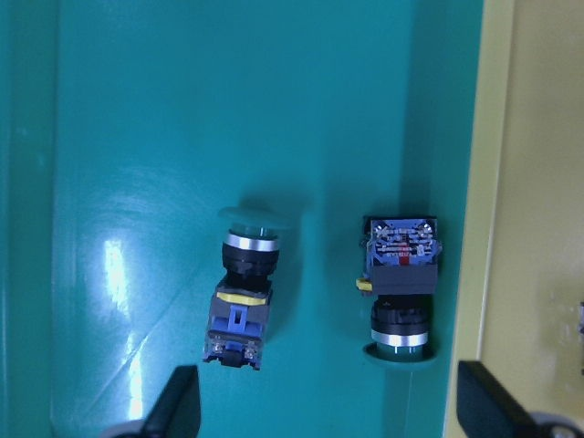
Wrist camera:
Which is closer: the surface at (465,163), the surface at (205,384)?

surface at (465,163)

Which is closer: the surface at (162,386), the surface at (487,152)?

surface at (487,152)

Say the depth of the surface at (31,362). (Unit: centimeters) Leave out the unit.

23.6

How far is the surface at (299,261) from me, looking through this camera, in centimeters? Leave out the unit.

24.0

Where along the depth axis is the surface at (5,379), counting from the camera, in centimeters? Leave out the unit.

22.6

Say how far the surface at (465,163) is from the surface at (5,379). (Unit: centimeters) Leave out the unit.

26.6

